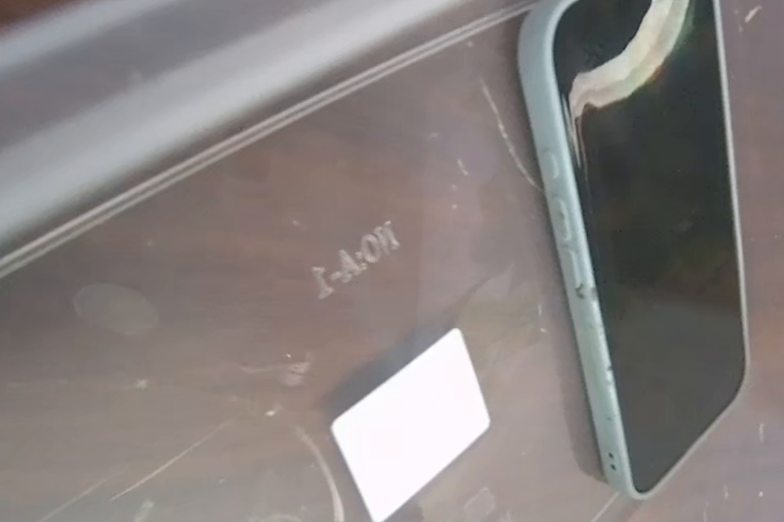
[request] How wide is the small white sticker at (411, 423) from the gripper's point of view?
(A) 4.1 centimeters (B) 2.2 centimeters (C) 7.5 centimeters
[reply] (A) 4.1 centimeters
